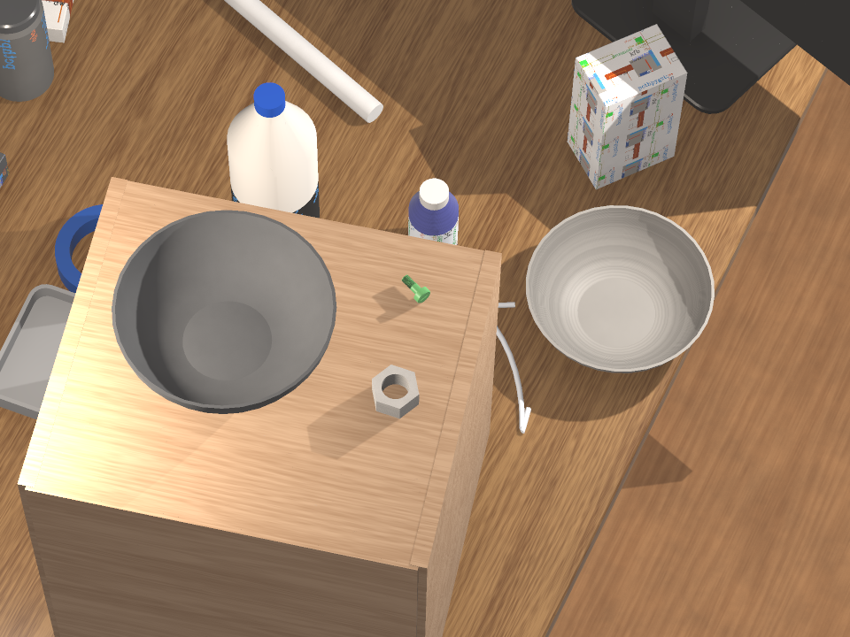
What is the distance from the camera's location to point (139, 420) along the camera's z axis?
9.189 ft

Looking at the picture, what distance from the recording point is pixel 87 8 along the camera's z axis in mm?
3447

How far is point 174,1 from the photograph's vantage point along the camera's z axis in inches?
135.92

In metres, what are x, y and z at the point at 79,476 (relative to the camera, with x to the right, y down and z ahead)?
(-0.303, 0.138, 2.775)

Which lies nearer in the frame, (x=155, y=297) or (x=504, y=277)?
(x=155, y=297)

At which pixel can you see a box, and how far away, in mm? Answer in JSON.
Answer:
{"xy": [626, 106], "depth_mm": 3220}

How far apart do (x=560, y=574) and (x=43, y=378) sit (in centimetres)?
56.4

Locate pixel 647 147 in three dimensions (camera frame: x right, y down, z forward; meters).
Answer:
(0.233, -0.179, 3.320)

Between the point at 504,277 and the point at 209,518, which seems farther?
the point at 504,277

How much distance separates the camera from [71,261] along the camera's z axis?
10.740 ft

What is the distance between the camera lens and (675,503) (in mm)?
3931

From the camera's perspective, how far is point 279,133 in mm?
3056

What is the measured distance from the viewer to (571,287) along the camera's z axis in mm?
3285

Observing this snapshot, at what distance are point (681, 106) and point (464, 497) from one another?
1.688 ft

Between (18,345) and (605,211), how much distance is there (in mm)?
619

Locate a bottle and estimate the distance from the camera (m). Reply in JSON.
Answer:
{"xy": [434, 213], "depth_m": 3.219}

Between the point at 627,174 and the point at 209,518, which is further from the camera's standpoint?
the point at 627,174

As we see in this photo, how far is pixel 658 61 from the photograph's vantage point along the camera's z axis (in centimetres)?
322.5

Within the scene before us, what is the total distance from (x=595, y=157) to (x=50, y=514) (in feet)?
2.589
